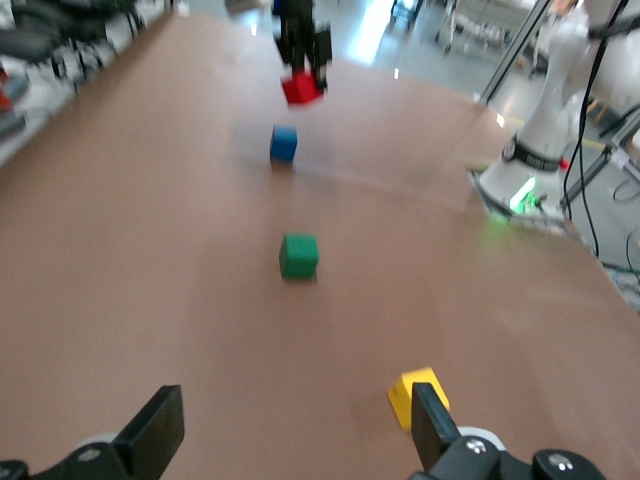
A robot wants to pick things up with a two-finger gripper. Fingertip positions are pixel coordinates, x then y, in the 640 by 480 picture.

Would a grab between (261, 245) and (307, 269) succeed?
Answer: No

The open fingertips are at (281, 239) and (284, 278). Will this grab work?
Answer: Yes

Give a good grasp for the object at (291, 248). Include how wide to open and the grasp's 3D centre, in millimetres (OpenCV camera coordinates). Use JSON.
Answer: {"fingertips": [[270, 258], [323, 260]], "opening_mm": 86, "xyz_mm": [-40, 24, 614]}

